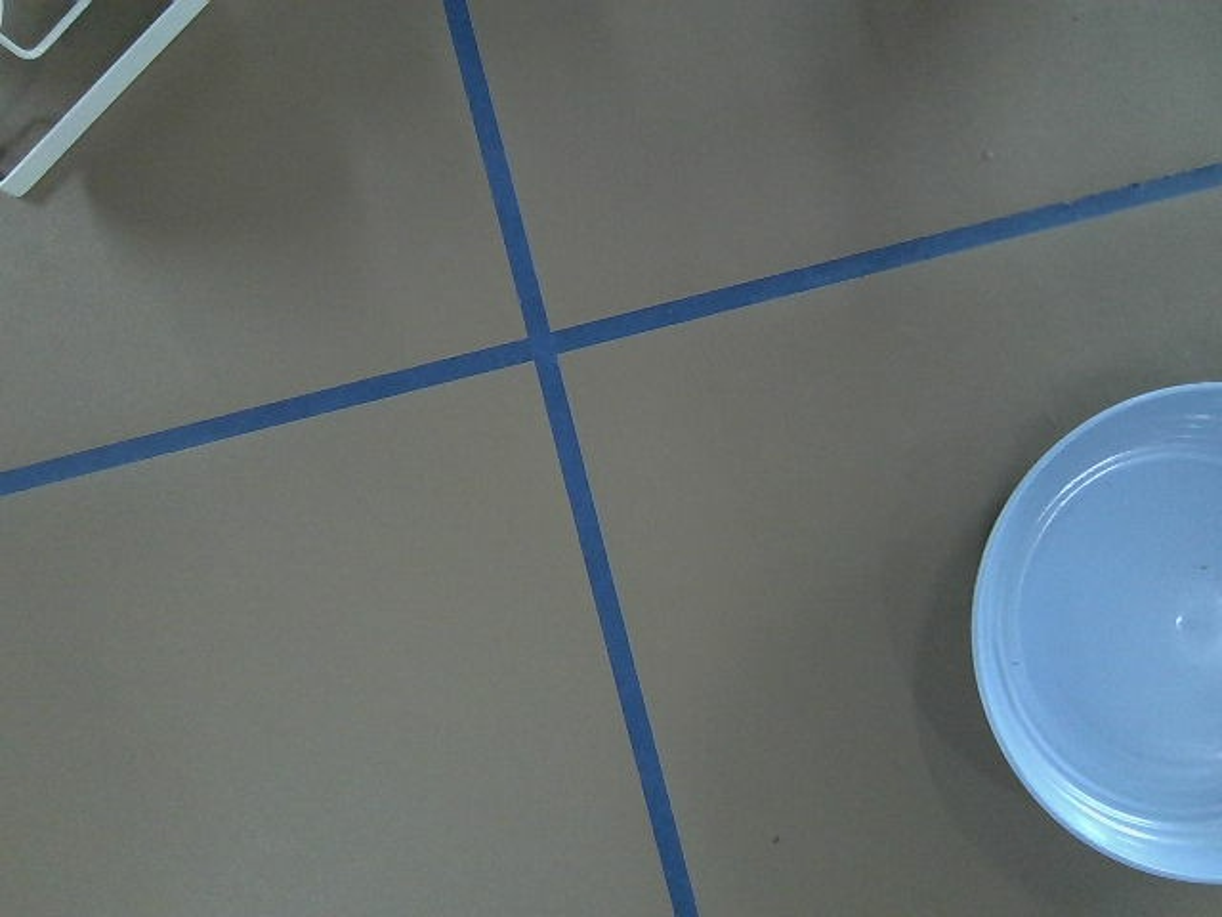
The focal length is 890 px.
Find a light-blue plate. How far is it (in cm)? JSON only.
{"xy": [1127, 631], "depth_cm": 37.6}
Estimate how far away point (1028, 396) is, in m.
0.38
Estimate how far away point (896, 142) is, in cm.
38.0
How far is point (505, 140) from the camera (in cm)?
38.2
